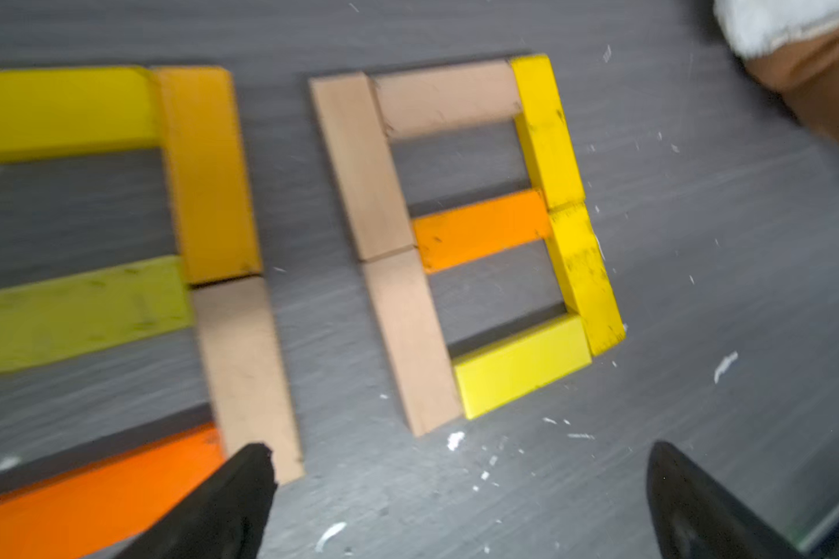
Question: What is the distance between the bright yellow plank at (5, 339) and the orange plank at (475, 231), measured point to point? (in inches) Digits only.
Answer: 8.0

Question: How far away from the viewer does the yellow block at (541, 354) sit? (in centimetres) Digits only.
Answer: 23.4

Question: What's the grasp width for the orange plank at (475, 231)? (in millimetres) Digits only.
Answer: 29

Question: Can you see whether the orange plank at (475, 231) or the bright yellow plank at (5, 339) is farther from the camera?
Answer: orange plank

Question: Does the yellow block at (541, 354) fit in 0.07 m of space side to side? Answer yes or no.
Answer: Yes

